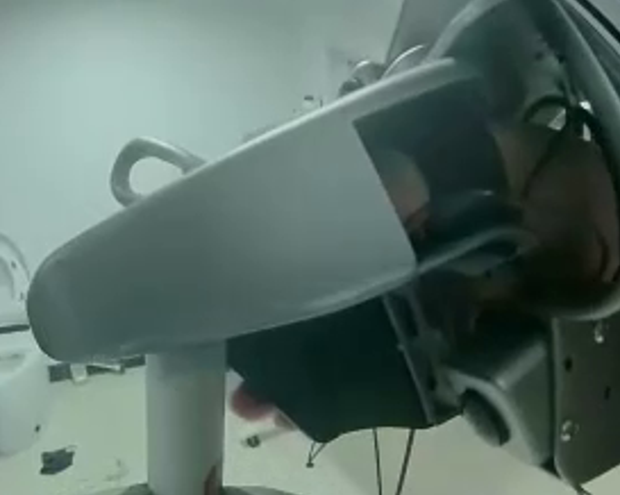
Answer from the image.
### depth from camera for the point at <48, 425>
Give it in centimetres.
121.3 centimetres

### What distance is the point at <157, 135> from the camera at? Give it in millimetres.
2000 millimetres

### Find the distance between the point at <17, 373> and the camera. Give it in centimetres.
103.3 centimetres

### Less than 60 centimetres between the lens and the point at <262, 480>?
no

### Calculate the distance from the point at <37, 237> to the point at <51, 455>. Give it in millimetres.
1259 millimetres

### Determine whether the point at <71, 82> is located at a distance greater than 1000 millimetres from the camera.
yes

